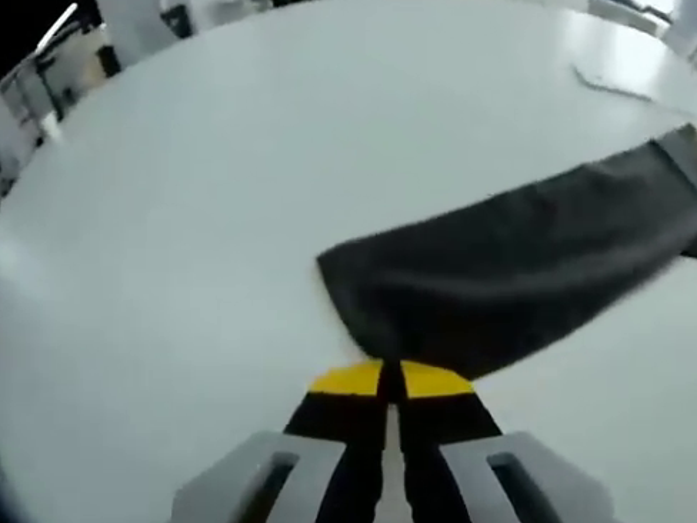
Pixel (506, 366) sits 11.5 centimeters from the camera.
